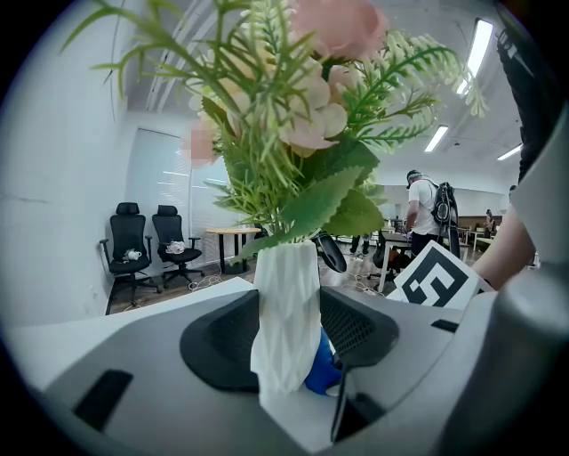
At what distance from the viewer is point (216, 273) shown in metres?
2.08

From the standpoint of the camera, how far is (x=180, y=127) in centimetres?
171.0

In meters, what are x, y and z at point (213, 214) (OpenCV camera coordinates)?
(-1.479, -0.232, 2.543)

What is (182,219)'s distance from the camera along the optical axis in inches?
80.25

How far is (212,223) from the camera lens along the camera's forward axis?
252.7 centimetres

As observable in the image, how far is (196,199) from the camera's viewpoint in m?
2.21

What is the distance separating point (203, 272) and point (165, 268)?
0.62 metres

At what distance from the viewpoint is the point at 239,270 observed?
7.602 feet

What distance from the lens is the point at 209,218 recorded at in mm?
2469

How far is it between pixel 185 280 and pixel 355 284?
104.61 inches

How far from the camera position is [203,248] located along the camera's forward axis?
2404mm

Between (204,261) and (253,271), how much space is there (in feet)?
3.54

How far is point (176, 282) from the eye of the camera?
5.180ft

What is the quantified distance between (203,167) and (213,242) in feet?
4.97

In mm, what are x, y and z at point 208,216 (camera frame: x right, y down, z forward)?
(-1547, -173, 2451)

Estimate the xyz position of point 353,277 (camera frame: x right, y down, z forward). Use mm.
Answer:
(1197, 928, 2167)
